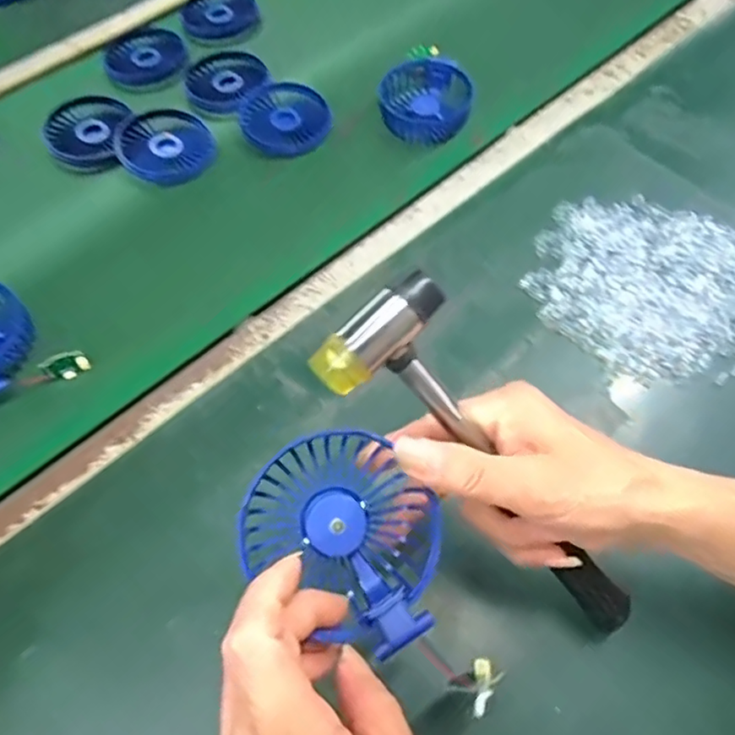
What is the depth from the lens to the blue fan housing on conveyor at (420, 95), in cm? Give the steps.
Edges: (377, 96), (473, 96)
Physical size across the view ≈ 9.3 cm
Size in pixels = 473 - 377 = 96 px
Focal length ≈ 590 px
Distance from the camera = focal length * physical size / size in pixels = 590 * 9.3 / 96 = 57.2 cm
